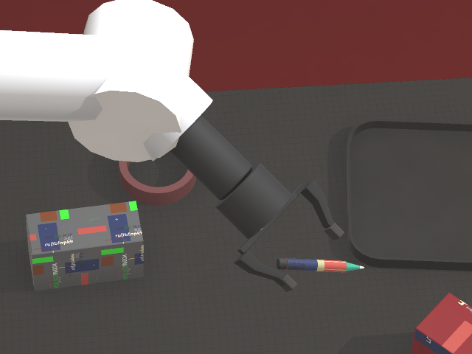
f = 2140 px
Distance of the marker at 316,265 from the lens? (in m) 2.10 meters
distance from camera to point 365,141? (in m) 2.65 meters
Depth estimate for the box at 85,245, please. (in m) 2.45 meters
